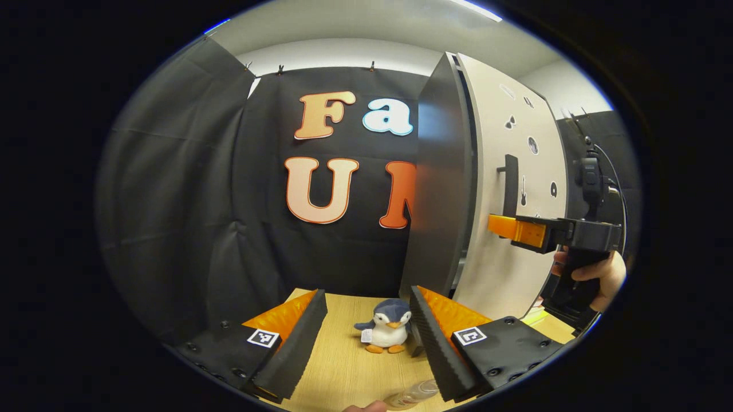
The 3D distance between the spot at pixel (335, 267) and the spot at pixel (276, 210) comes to 39.5 cm.
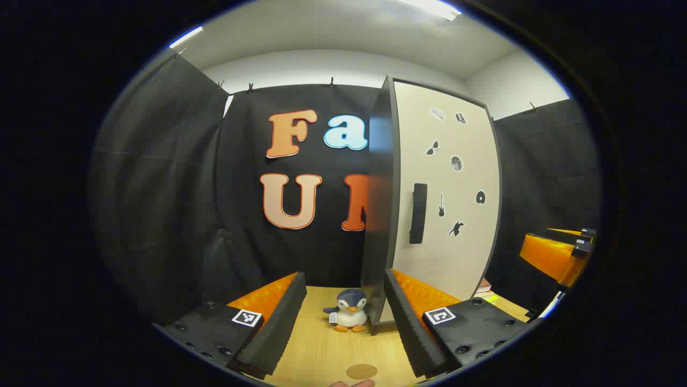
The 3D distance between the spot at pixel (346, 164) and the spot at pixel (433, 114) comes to 54.3 cm.
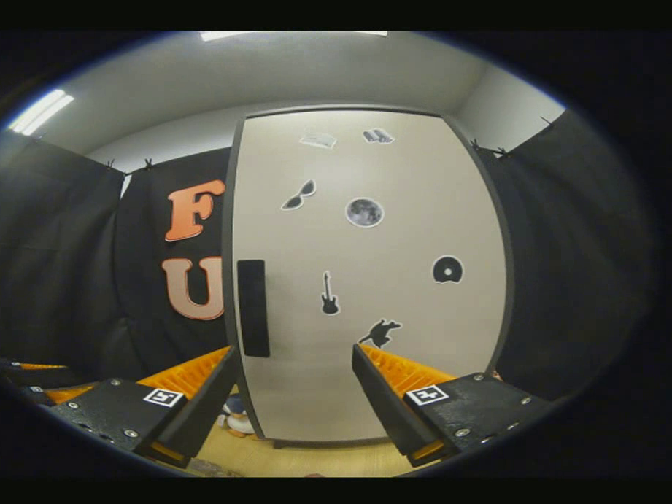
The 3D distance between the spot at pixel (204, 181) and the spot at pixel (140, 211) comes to 42.5 cm.
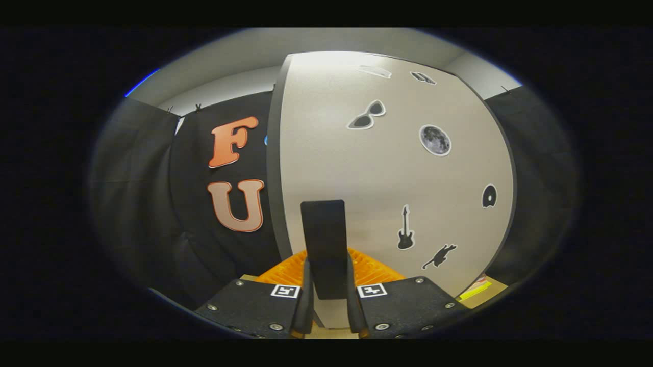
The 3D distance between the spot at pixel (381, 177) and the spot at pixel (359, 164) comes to 2.6 cm.
